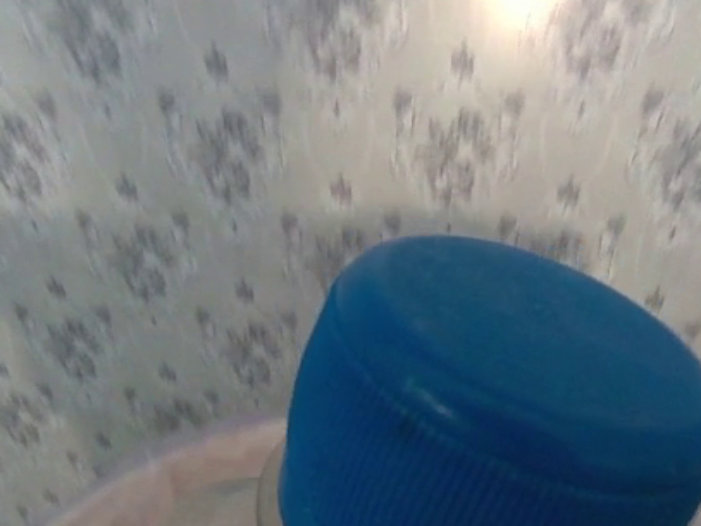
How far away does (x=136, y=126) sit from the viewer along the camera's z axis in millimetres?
346

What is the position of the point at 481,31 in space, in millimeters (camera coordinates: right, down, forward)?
(59, -103, 313)

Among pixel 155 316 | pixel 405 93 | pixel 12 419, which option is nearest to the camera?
pixel 405 93

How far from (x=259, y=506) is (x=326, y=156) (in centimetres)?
29.3

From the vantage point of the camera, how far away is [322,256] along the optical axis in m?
0.377

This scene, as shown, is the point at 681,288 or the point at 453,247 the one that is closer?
the point at 453,247

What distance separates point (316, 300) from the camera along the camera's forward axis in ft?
1.286

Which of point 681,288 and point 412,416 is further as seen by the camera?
point 681,288

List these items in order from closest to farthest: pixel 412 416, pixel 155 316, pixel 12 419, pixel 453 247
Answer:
pixel 412 416 < pixel 453 247 < pixel 155 316 < pixel 12 419

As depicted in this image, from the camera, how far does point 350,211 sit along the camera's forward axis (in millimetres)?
362

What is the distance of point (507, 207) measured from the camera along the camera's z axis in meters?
0.355

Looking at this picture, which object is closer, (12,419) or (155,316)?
(155,316)

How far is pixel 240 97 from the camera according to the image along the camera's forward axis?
0.335m

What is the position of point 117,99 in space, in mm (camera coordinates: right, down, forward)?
(-116, -81, 339)

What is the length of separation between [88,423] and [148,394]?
0.057 metres

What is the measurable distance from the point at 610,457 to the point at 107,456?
1.581 feet

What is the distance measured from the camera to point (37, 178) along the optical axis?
36.3 centimetres

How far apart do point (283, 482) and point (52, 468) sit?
0.491 meters

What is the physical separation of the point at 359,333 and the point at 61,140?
34.1cm

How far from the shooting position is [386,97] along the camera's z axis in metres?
0.331

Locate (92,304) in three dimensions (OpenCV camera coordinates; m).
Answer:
(-0.157, 0.025, 0.404)

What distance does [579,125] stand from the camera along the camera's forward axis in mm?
331

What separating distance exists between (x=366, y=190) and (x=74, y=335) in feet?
0.685
